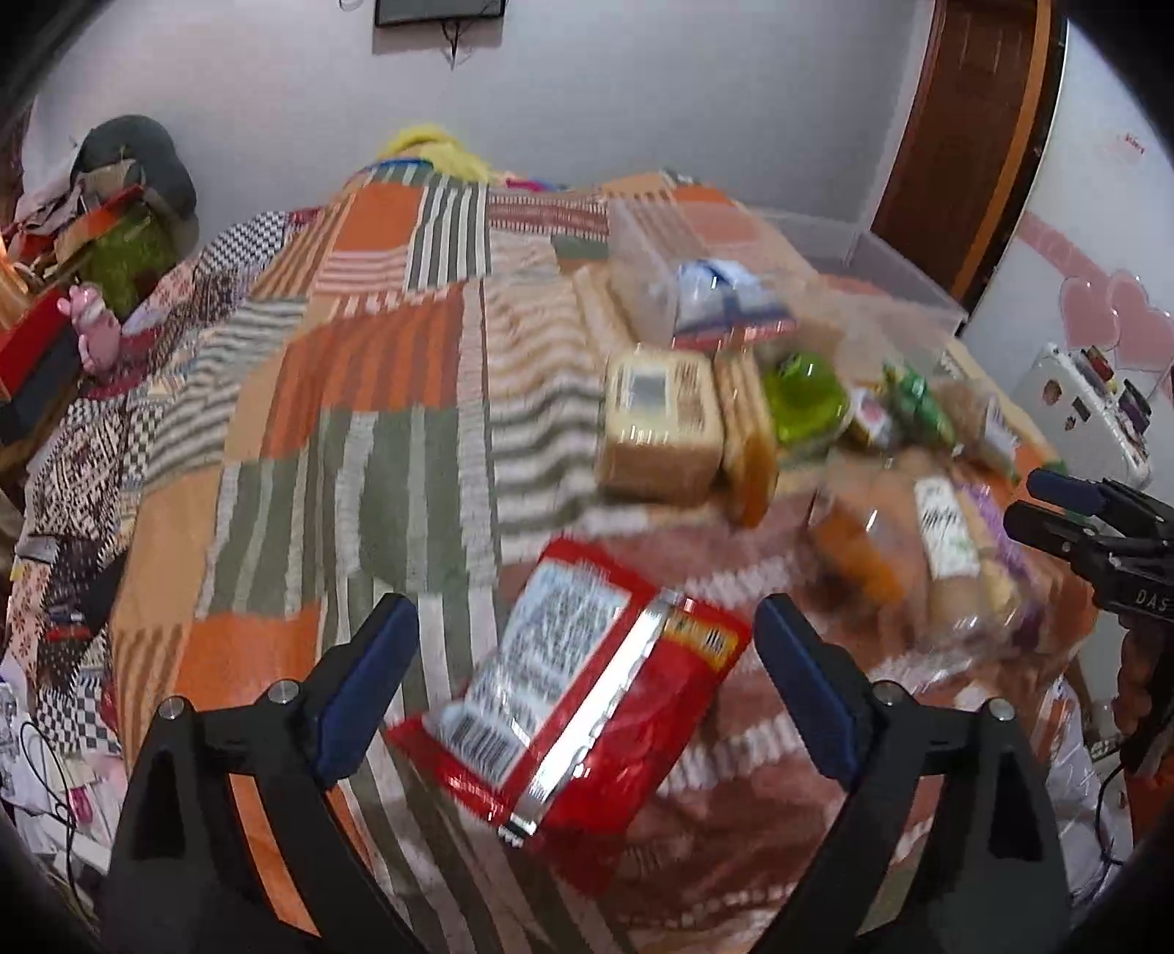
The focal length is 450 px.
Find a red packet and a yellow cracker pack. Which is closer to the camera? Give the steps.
Red packet: at (588, 698), depth: about 12.9 cm
Yellow cracker pack: at (661, 419), depth: about 19.7 cm
Compare the depths: 12.9 < 19.7
Closer to the camera: red packet
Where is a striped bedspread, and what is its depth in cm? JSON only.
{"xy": [353, 456], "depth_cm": 22.4}
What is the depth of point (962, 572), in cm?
13.8
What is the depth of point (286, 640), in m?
0.177
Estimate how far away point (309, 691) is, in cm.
6.5
